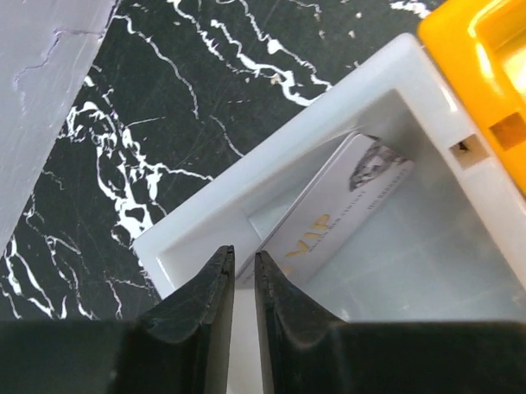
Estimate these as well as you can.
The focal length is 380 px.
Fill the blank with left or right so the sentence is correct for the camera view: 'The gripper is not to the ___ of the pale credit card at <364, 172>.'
Right
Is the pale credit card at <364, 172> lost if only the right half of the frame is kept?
No
